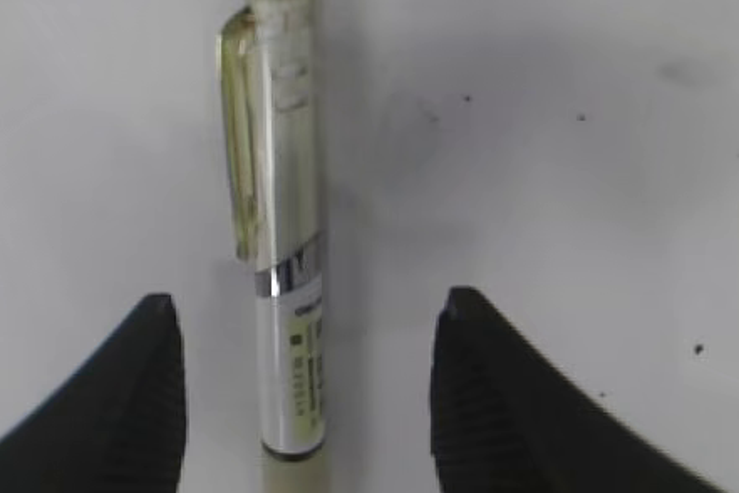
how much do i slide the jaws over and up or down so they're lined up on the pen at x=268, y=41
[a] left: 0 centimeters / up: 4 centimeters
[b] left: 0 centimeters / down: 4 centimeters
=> a
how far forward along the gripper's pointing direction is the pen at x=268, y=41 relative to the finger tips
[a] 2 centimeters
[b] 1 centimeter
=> a
